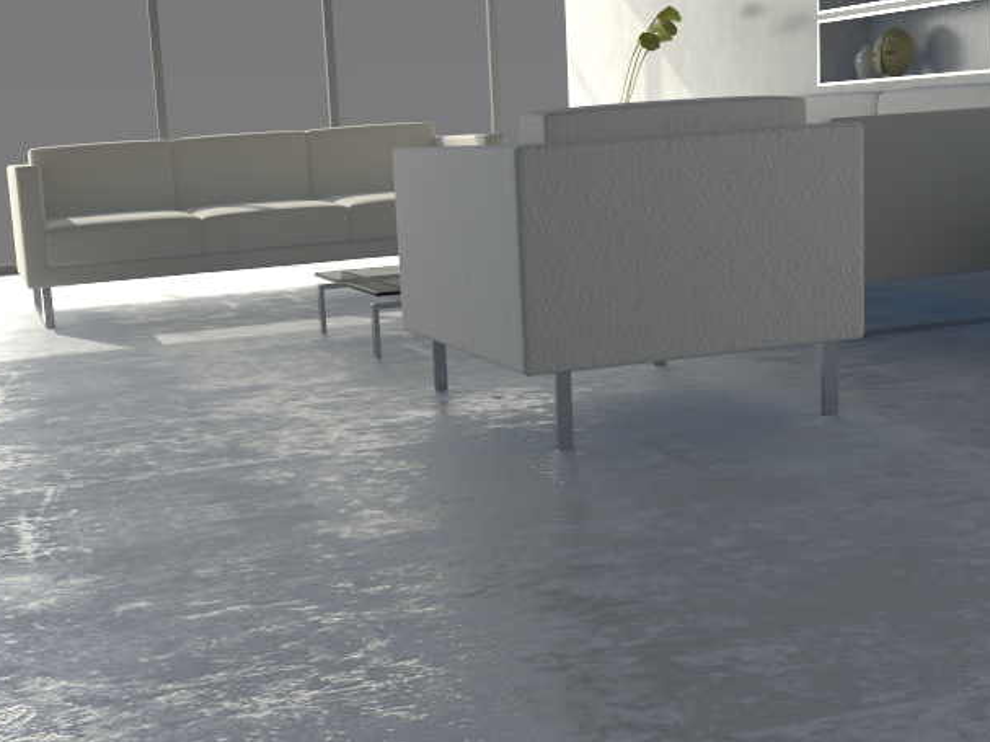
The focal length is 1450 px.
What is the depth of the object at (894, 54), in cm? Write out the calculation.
Edge pixels: (895, 26), (895, 76)
Real size ≈ 17.2 cm
Size in pixels = 76 - 26 = 50 px
Distance = focal length · real size / size in pixels = 1450 · 17.2 / 50 = 498.8 cm
